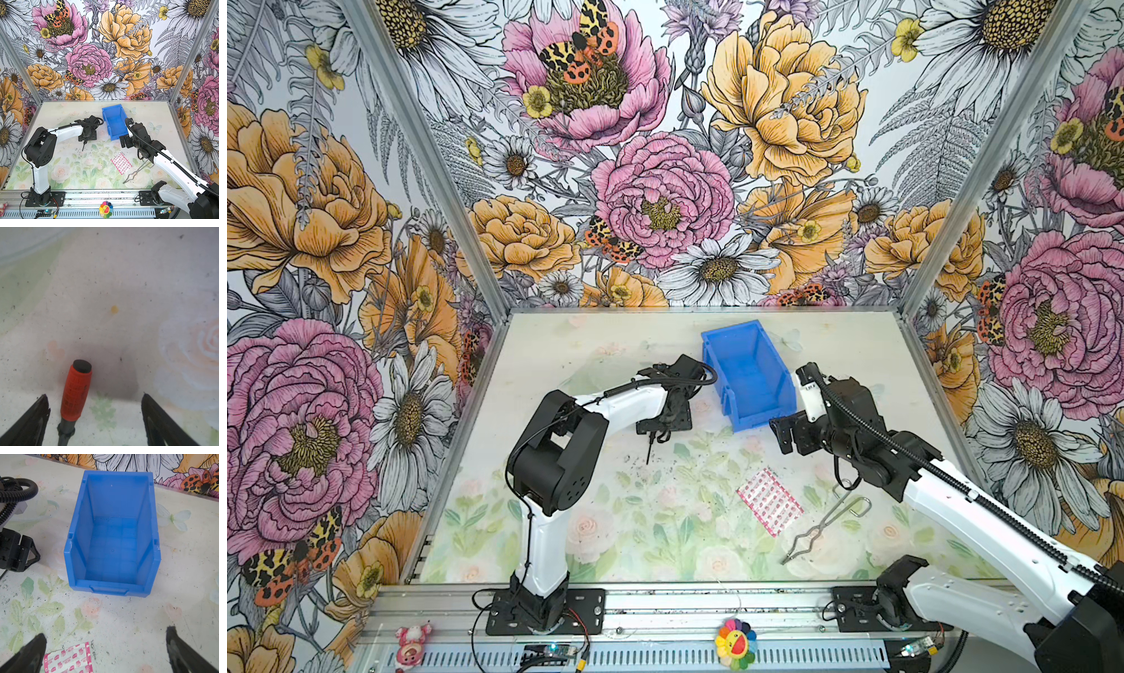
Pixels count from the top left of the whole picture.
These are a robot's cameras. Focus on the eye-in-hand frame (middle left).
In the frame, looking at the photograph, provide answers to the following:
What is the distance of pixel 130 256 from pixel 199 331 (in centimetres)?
7.8

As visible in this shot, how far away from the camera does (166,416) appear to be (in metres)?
0.077

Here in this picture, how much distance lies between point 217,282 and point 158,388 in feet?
0.294

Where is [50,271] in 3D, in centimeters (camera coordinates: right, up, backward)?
(-4.8, 4.9, -9.4)

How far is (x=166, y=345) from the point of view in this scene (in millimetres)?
106

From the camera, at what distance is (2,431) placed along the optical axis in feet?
0.357

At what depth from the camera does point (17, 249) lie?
9.0cm

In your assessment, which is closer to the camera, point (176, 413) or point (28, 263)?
point (28, 263)

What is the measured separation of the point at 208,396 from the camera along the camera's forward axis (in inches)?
4.46

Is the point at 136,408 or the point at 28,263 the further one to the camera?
the point at 136,408

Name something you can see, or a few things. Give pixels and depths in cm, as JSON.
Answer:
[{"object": "screwdriver", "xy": [76, 391], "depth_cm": 9.0}]

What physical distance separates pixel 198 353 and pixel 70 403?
0.354 feet

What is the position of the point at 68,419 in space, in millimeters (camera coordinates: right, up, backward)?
(-32, -59, -94)

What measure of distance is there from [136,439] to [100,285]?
0.426 feet

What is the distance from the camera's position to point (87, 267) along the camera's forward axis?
0.095 metres

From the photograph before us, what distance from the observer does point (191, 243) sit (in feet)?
0.318

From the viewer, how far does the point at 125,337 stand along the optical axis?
0.340 ft
